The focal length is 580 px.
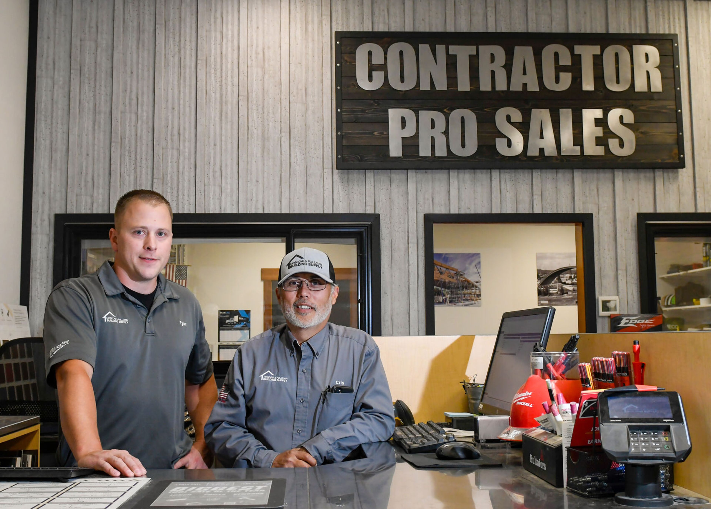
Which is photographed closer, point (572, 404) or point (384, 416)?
point (572, 404)

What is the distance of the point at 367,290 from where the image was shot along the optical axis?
3.81 m

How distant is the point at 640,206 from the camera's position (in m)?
3.94

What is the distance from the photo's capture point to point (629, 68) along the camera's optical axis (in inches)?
157

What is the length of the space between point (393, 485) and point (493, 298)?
5.59 metres

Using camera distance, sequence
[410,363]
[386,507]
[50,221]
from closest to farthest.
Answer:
[386,507], [410,363], [50,221]

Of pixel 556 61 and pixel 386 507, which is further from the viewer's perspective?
pixel 556 61

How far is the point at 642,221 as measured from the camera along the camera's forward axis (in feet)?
12.8

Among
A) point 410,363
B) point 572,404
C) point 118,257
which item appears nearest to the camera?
point 572,404

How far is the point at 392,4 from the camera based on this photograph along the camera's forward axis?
396cm

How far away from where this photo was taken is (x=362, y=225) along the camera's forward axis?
3.83 m

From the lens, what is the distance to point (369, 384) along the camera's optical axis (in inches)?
73.5

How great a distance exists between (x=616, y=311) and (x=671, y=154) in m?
1.13

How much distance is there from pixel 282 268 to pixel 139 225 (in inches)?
19.7

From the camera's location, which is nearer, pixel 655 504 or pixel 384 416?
pixel 655 504

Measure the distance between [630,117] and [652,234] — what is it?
2.66 ft

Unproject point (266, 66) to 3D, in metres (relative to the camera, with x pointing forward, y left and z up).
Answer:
(3.89, 0.59, 1.26)

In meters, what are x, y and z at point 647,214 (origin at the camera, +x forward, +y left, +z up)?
(3.92, -1.97, 0.27)

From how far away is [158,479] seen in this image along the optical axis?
121cm

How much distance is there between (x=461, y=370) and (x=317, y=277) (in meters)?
0.86

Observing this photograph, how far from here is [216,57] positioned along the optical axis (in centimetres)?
388

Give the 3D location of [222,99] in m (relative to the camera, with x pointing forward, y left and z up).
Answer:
(3.86, 0.88, 1.03)

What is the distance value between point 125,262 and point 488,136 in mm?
2737
